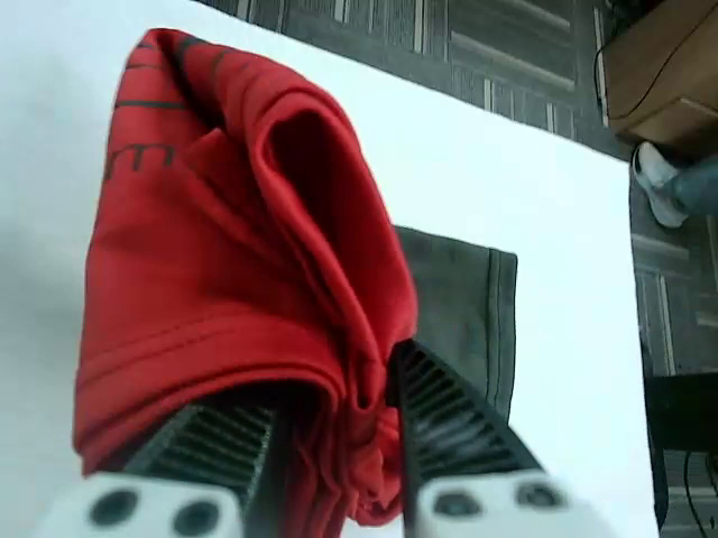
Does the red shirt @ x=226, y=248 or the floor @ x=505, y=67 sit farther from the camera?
floor
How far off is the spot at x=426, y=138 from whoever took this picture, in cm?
41.1
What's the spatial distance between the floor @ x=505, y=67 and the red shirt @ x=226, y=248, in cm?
163.4
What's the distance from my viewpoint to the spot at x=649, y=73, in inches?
61.9
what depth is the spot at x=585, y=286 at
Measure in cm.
43.8
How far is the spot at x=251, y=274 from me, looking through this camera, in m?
0.116
